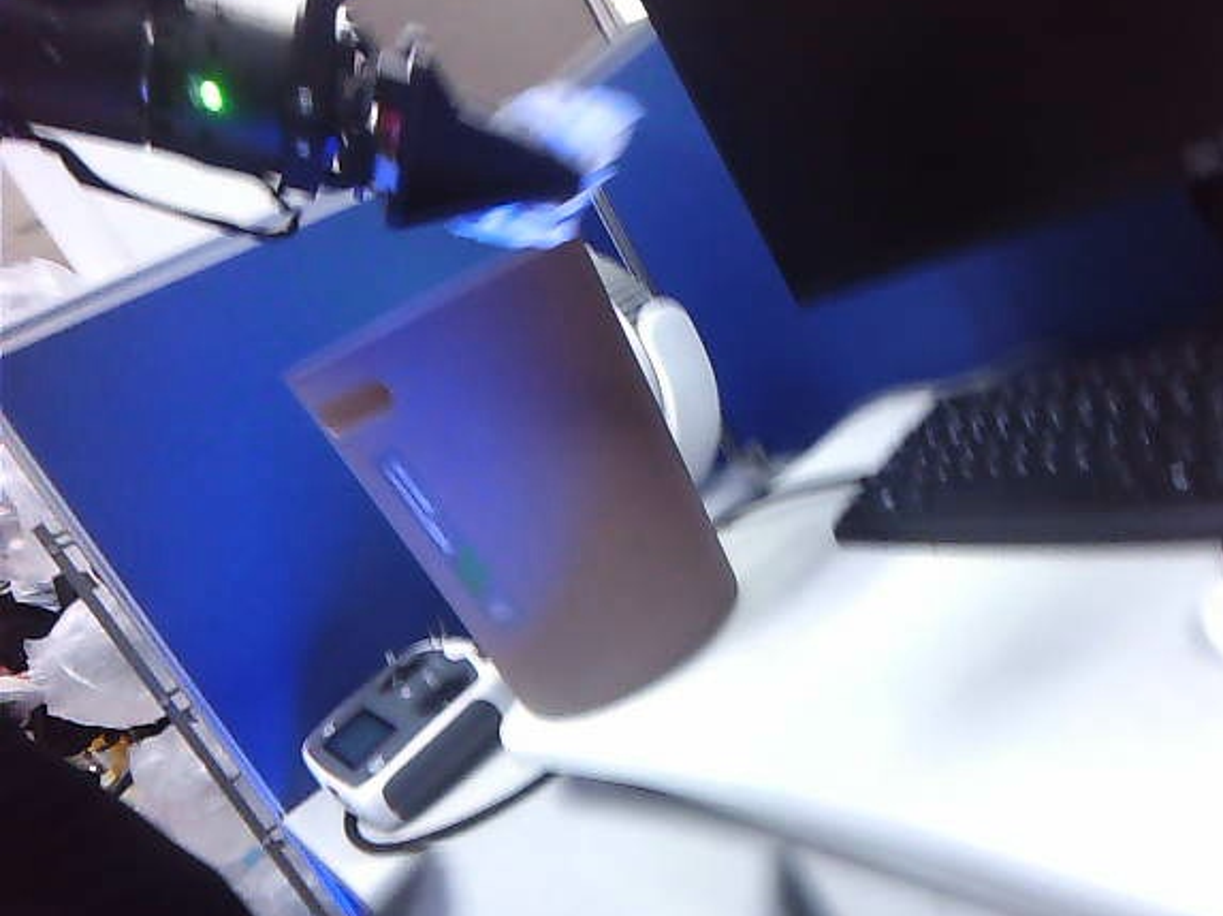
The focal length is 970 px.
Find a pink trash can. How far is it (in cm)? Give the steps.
Pixel: (536, 502)
Opposite edges: (427, 298), (641, 684)
Size in the image = sqrt((641 - 427)^2 + (684 - 298)^2) = 441 px
Physical size ≈ 25.4 cm
Depth = focal length * physical size / size in the image = 970 * 25.4 / 441 = 55.9 cm
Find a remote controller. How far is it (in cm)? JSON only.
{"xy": [408, 746], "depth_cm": 70.7}
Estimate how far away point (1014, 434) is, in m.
0.584
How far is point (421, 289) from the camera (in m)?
0.932
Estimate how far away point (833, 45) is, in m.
0.566
